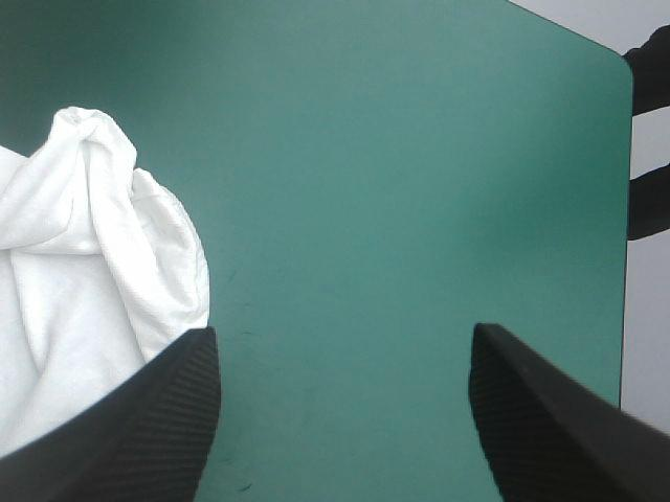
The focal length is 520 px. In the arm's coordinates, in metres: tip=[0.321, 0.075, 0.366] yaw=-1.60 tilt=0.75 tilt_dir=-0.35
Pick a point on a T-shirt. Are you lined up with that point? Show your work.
T-shirt: pixel (95, 241)
Where the gripper would land if lowered straight down: (221, 394)
Error right in the picture ≈ -0.098 m
Error up in the picture ≈ 0.101 m
Picture right, in the arm's axes = (cos(yaw), sin(yaw)) = (cos(-1.60), sin(-1.60)) = (-0.029, -1.000)
Picture up, in the arm's axes = (-sin(yaw), cos(yaw)) = (1.000, -0.029)
Move = error right × picture right + error up × picture up = -0.098 × (-0.029, -1.000) + 0.101 × (1.000, -0.029) = (0.104, 0.095) m
Goal = tip + move = (0.321, 0.075) + (0.104, 0.095) = (0.425, 0.170) m
Distance to move = √(0.104² + 0.095²) = 0.141 m
Lined up (within 0.02 m)? 0.141 ≥ 0.02, so no
